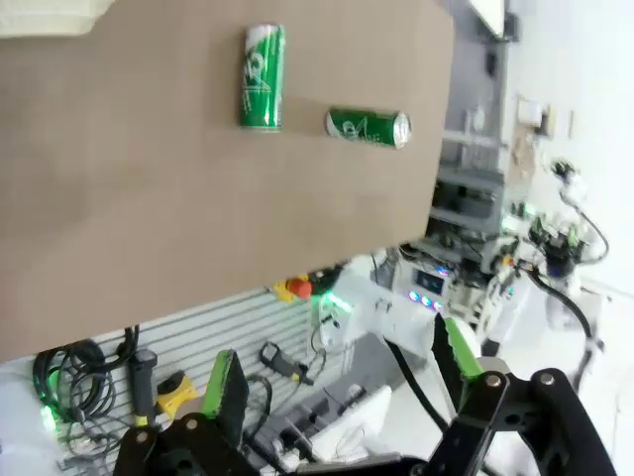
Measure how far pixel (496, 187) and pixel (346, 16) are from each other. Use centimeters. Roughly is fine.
about 208 centimeters

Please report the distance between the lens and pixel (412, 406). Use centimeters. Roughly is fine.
about 306 centimeters

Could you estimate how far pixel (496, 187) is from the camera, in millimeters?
about 2235 millimeters

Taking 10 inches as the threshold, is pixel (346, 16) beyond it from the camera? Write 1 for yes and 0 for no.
1

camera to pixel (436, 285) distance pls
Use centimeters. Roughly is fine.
about 294 centimeters

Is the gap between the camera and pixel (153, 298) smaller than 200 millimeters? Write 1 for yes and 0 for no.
0

